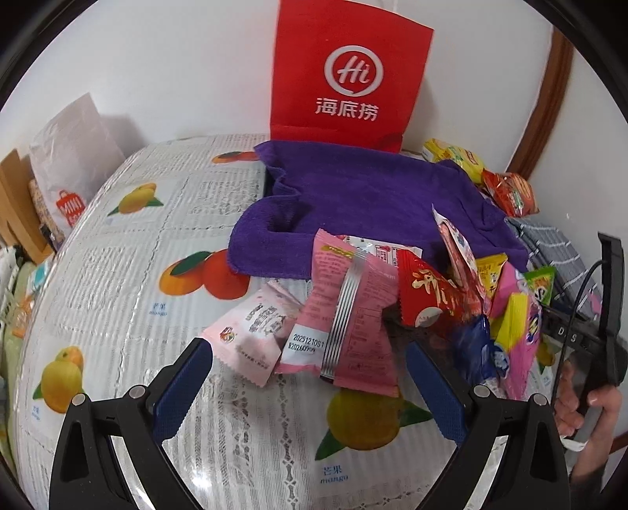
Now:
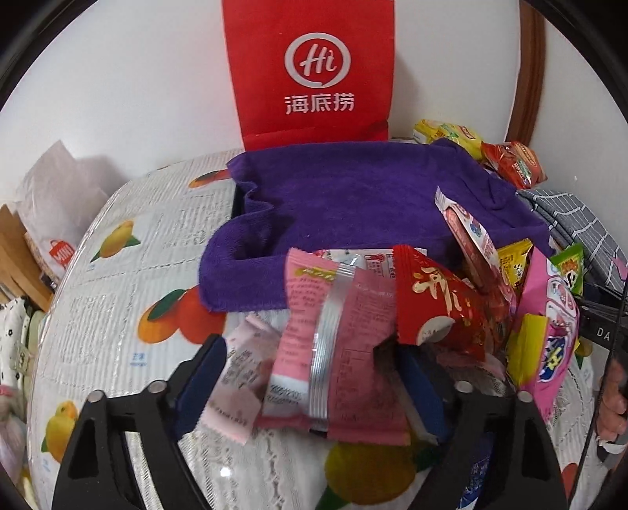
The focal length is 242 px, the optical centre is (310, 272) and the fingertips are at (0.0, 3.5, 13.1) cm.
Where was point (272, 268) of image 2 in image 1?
[300, 242]
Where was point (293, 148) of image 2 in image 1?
[315, 145]
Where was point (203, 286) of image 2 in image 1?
[232, 251]
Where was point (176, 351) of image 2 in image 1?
[200, 304]
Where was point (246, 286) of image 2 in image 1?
[274, 255]
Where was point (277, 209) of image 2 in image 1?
[301, 196]
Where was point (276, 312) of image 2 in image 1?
[293, 282]
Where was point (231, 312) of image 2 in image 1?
[254, 276]
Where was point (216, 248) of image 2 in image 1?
[252, 219]
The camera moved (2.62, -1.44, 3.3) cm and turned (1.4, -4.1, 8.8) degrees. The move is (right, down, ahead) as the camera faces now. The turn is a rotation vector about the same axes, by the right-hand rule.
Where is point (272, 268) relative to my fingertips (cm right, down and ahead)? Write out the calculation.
In image 1: (300, 242)
Lens distortion: small
Without the rotation = (300, 242) rotated by (-1.4, 4.1, -8.8) degrees = (313, 249)
Shift in x = 313 - 272 = 41 px
Pixels from centre = 313 - 310 = 3 px
Depth = (focal length * move right - pixels from centre * move ahead) / shift = (242 * 2.62 - 3 * 3.3) / 41 = (634.04 - 9.9) / 41 = 624.14 / 41 = 15.2 cm
Right of the camera = (x - centre x) * depth / focal length = (272 - 310) * 15.2 / 242 = -2.4 cm
Down from the camera = (y - centre y) * depth / focal length = (268 - 272) * 15.2 / 242 = -0.3 cm
Offset = (right, down, depth) - fingertips = (-2.4, -0.3, 15.2) - (0.0, 3.5, 13.1) = (-2.4, -3.8, 2.1) cm
Between the fingers? no
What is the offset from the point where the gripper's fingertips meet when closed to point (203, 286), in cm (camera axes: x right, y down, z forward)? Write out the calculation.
In image 1: (232, 251)
Lens distortion: too large to triangulate
Depth ~ 16.3 cm
Right of the camera ~ -7.7 cm
Down from the camera ~ 1.1 cm
Offset = (right, down, depth) - fingertips = (-7.7, 1.1, 16.3) - (0.0, 3.5, 13.1) = (-7.7, -2.4, 3.2) cm
Between the fingers? no
